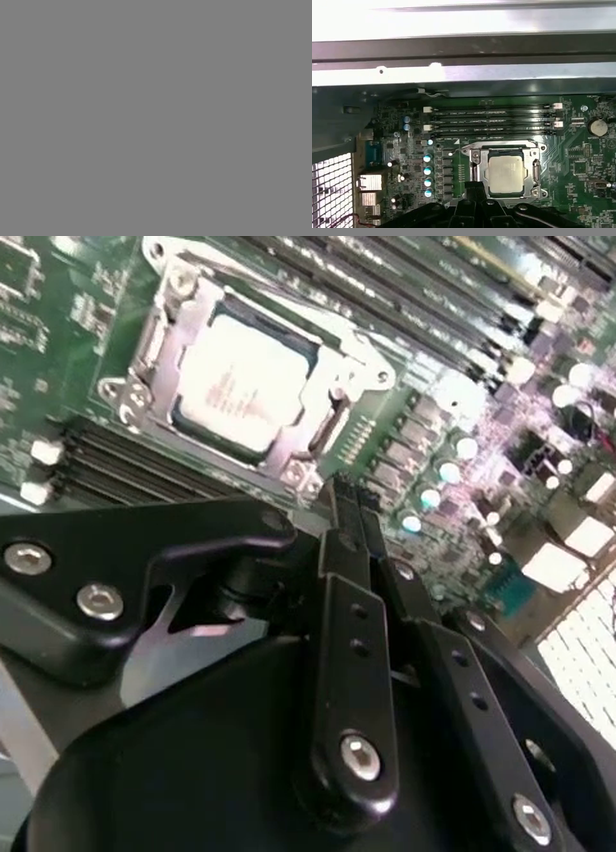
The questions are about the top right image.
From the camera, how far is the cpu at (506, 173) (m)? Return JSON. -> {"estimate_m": 0.218}
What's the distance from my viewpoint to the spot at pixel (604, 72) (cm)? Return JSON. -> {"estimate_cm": 7.8}
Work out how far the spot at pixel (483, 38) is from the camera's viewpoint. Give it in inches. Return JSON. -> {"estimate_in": 3.0}
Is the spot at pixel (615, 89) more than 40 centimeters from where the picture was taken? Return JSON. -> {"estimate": false}
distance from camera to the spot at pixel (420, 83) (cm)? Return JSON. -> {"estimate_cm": 8.0}
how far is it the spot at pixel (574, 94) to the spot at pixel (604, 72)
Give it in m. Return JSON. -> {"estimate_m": 0.168}
